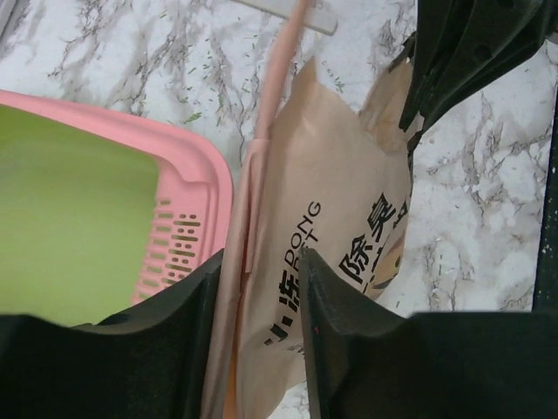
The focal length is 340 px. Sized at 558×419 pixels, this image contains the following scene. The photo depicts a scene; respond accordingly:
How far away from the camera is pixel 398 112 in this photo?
21.3 cm

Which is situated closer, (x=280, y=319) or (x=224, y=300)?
(x=224, y=300)

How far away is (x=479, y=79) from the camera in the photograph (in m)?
0.194

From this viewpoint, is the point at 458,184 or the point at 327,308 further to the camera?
the point at 458,184

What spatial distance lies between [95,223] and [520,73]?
0.533 m

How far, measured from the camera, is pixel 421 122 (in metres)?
0.202

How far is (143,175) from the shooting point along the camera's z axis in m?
0.402

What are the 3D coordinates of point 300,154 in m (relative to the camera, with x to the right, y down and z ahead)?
(0.008, -0.027, 0.152)

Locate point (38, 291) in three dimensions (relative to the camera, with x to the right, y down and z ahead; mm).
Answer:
(-277, 88, 385)

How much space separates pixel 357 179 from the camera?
0.548ft

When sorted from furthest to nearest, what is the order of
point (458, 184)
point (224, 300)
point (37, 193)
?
1. point (37, 193)
2. point (458, 184)
3. point (224, 300)

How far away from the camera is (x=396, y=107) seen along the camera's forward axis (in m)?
0.215

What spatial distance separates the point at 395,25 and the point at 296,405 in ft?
1.500

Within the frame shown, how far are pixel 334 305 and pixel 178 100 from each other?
0.404 m

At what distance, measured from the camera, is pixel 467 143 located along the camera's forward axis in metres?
0.390

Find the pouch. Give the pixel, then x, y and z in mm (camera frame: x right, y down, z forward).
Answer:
[332, 192], at (24, -10, 160)

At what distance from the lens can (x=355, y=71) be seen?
416 millimetres

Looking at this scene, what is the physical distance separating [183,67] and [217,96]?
0.063m
